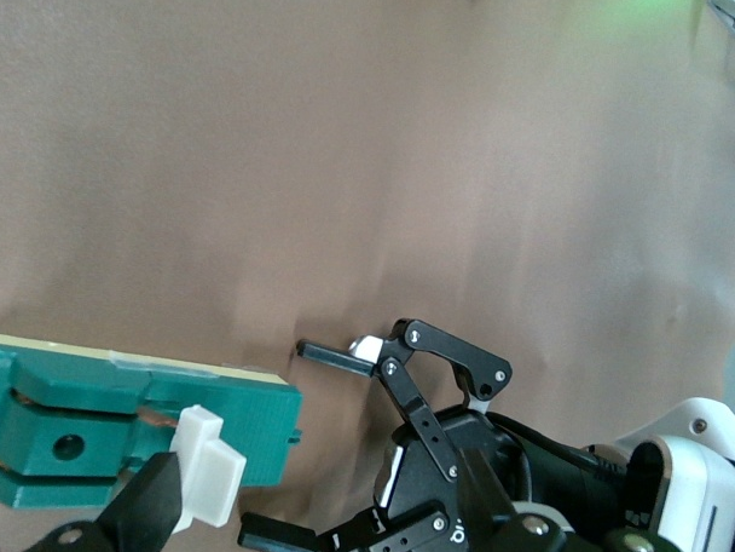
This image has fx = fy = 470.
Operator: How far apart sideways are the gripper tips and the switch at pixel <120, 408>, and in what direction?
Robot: Left 6.6 cm.
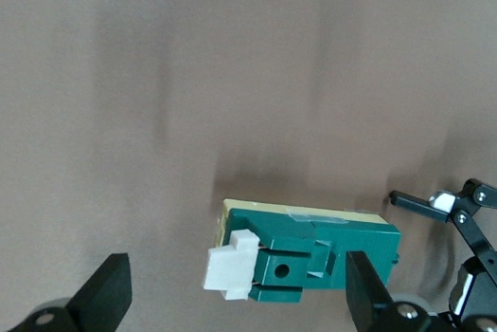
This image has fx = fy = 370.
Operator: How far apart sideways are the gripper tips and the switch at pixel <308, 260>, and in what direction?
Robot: Right 3.8 cm.
